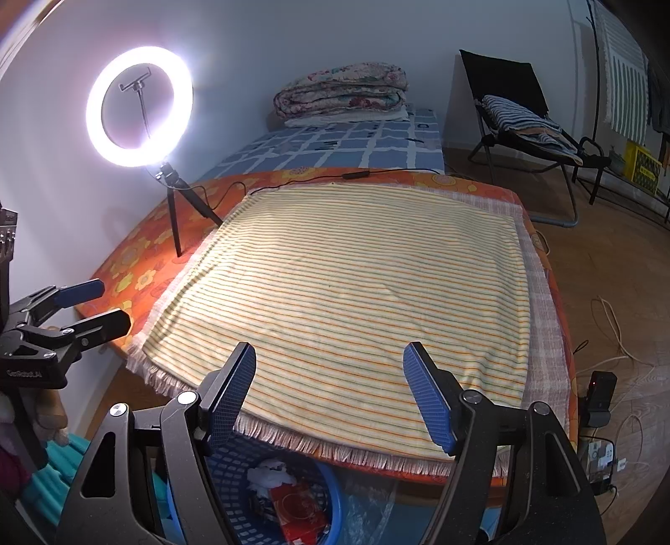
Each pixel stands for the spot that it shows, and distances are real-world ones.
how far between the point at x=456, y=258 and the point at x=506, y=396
That's roughly 216 millimeters.

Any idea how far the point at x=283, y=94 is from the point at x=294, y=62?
Roughly 394 millimeters in a straight line.

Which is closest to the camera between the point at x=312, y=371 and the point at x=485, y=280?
The point at x=312, y=371 is the nearer one.

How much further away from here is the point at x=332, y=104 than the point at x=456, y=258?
I'd say 772 millimeters.

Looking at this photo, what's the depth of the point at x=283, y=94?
Maybe 1123 millimeters.

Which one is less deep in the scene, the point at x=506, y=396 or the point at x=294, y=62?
Going with the point at x=506, y=396.

